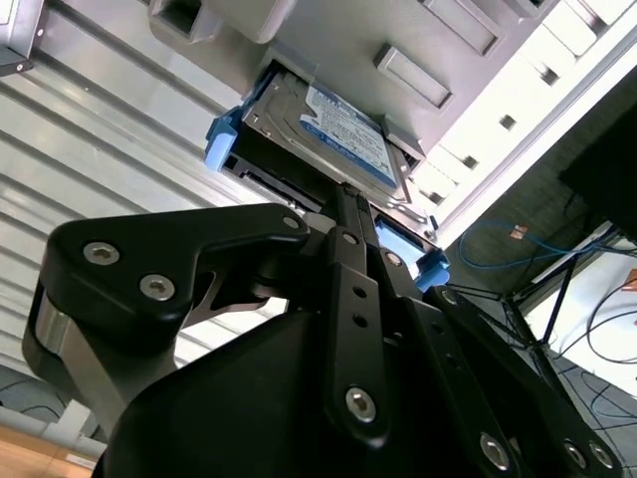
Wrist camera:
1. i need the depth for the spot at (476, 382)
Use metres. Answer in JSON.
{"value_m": 0.080}
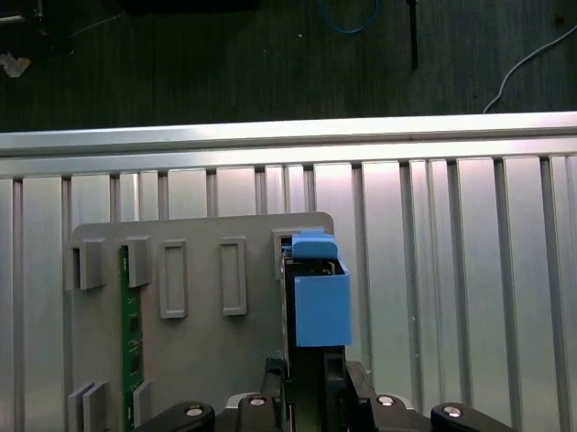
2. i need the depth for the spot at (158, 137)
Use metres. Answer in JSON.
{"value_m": 0.292}
